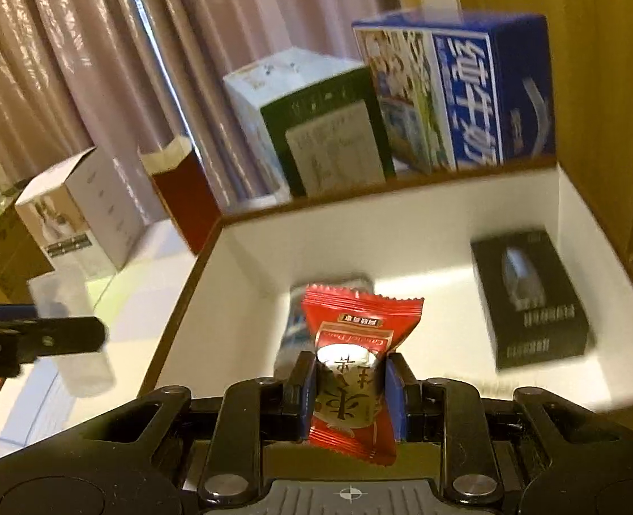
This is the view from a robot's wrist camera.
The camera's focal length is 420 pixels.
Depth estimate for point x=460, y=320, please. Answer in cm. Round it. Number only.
38
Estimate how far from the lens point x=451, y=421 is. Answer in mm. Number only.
75
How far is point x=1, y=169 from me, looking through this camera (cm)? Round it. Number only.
158
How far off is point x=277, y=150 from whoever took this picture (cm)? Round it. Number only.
43
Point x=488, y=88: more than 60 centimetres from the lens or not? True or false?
False
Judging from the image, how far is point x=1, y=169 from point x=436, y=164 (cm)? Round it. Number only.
198
